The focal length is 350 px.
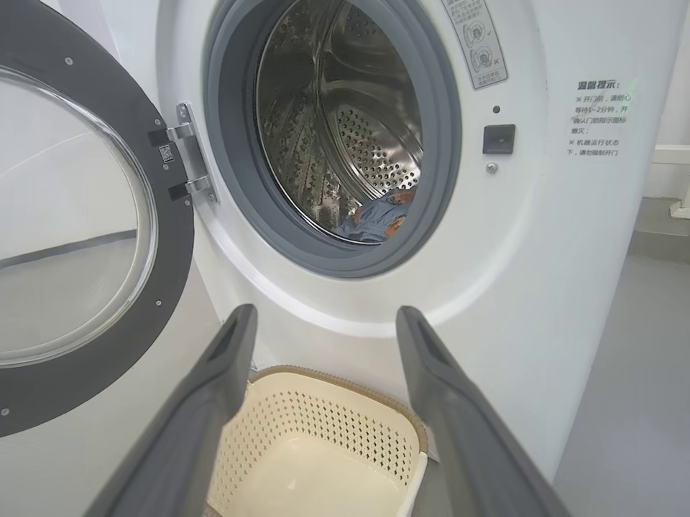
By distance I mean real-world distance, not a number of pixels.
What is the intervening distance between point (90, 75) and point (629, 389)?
900 mm

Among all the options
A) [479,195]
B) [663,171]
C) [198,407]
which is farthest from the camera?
[663,171]

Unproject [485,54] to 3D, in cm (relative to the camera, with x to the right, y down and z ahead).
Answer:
(10.0, -14.7, 27.2)

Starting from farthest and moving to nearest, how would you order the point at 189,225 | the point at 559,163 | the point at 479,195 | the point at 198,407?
the point at 189,225, the point at 479,195, the point at 559,163, the point at 198,407

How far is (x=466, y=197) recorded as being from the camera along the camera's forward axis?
326mm

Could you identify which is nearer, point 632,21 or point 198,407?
point 198,407

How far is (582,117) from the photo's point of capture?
242mm

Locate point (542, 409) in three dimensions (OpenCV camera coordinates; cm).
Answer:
(19.7, 15.2, 35.8)

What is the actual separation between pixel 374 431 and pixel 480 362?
8.17 inches

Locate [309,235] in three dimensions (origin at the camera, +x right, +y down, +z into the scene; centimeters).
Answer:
(-5.5, -3.3, 52.1)

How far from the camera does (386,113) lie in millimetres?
710

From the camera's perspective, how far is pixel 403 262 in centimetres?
39.7

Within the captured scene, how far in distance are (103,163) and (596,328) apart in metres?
0.551

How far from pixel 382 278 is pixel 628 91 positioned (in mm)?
266

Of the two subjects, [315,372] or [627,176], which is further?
[315,372]

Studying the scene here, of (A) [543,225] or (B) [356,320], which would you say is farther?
(B) [356,320]

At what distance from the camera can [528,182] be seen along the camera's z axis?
0.286 meters

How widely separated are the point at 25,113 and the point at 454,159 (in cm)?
44.7

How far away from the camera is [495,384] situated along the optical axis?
37.4 cm

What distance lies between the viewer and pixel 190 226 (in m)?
0.521

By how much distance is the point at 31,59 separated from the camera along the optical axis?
13.64 inches

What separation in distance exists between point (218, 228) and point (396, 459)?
437 millimetres

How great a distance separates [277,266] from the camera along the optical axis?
52.4 centimetres
